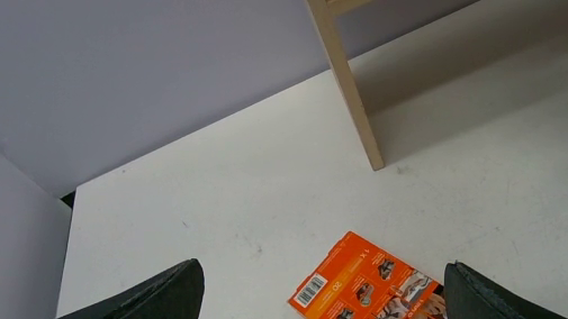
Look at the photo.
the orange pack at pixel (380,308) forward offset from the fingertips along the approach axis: 11.1 cm.
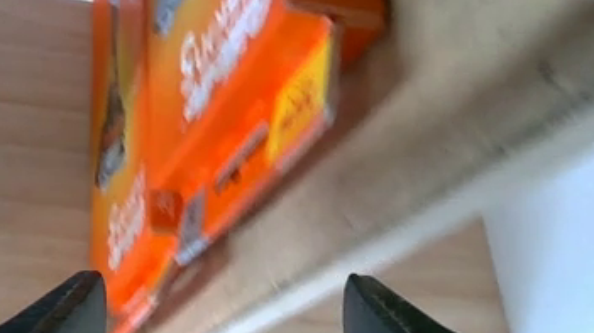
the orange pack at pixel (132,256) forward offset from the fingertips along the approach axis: 5.5 cm.
